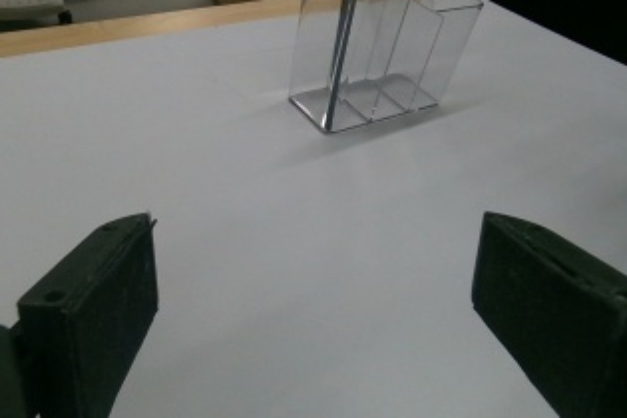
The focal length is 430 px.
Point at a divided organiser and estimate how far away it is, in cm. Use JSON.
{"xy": [383, 30], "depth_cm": 28.0}
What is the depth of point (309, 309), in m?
0.219
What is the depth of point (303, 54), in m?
0.317
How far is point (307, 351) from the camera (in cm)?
20.3
